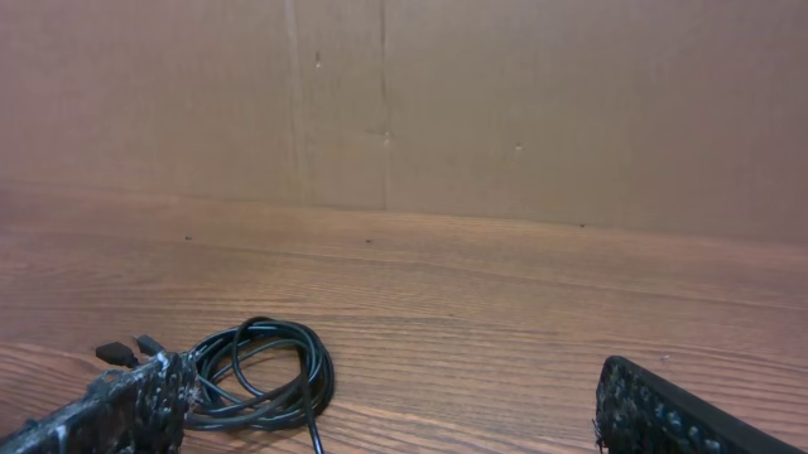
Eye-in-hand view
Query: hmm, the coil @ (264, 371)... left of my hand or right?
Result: Left.
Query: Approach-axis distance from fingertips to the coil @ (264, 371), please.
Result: Roughly 191 mm.
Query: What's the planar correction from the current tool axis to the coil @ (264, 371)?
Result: Left by 117 mm, then down by 186 mm.
